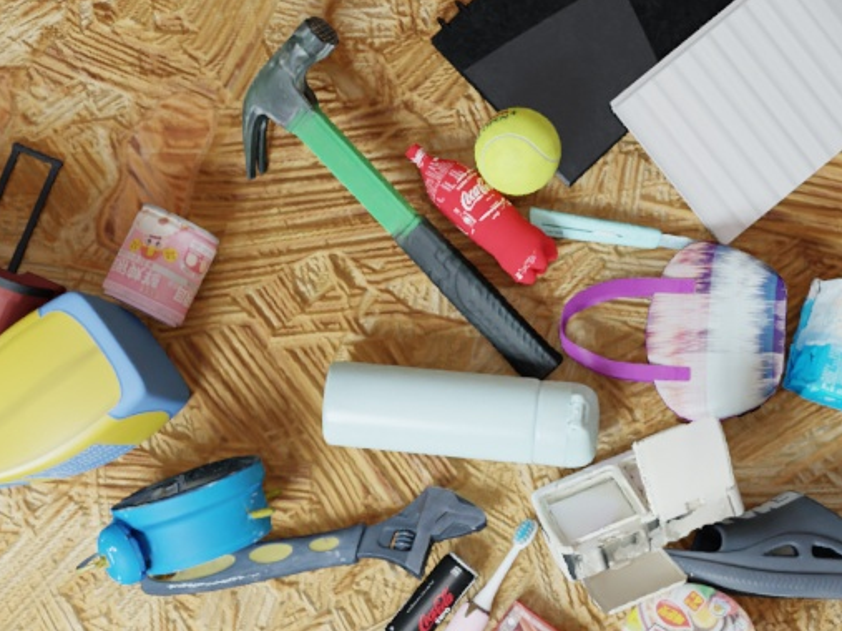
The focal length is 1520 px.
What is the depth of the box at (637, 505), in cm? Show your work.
Edge pixels: (553, 556), (734, 472)
Real span parallel to the image plane ≈ 14.3 cm
Span in the image = √((734 - 553)² + (556 - 472)²) = 200 px
Depth = focal length × real span / span in the image = 1520 × 14.3 / 200 = 108.7 cm
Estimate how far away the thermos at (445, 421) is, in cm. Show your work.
Edge pixels: (321, 403), (599, 429)
Real span parallel to the image plane ≈ 21.2 cm
Span in the image = √((599 - 321)² + (429 - 403)²) = 279 px
Depth = focal length × real span / span in the image = 1520 × 21.2 / 279 = 115.5 cm
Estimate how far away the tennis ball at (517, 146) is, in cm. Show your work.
Edge pixels: (517, 106), (517, 197)
Real span parallel to the image plane ≈ 6.9 cm
Span in the image = 197 - 106 = 91 px
Depth = focal length × real span / span in the image = 1520 × 6.9 / 91 = 115.3 cm
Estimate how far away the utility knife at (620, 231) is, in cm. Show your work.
Edge pixels: (527, 216), (691, 244)
Real span parallel to the image plane ≈ 12.9 cm
Span in the image = √((691 - 527)² + (244 - 216)²) = 166 px
Depth = focal length × real span / span in the image = 1520 × 12.9 / 166 = 118.1 cm
